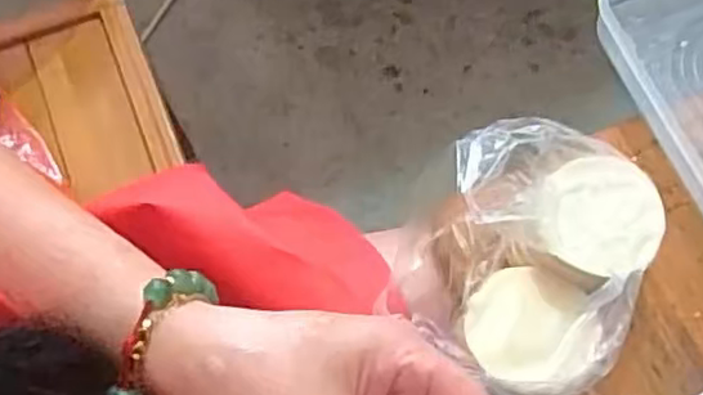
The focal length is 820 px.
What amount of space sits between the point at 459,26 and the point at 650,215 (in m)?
0.809

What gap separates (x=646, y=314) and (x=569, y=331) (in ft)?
0.261

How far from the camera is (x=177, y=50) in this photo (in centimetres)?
124.1

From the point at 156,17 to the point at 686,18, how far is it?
88.1 cm

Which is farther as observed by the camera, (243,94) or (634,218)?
(243,94)

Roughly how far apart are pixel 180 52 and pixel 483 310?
0.877 meters

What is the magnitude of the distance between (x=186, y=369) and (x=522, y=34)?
101.0cm

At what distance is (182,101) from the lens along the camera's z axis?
1202mm

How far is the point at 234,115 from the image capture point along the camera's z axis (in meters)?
1.183

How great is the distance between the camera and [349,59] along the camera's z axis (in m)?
1.221

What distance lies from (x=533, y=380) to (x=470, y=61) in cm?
80.2

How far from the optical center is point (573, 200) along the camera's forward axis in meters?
0.467

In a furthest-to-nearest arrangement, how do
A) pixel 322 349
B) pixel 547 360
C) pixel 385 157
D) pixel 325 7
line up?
1. pixel 325 7
2. pixel 385 157
3. pixel 547 360
4. pixel 322 349

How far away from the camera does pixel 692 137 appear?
0.539 m

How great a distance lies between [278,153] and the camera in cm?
114.0

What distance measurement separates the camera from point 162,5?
1266mm

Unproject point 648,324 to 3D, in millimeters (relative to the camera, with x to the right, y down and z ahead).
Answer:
(184, 79, 498)

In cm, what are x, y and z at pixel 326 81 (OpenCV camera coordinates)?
(-3.6, -16.9, 120.3)

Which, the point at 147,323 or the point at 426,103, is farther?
the point at 426,103

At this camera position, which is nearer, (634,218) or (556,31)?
(634,218)

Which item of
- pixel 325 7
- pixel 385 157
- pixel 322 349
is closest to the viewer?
pixel 322 349

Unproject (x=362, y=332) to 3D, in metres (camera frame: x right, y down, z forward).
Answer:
(0.004, 0.046, 0.278)

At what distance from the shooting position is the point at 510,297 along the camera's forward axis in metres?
0.480
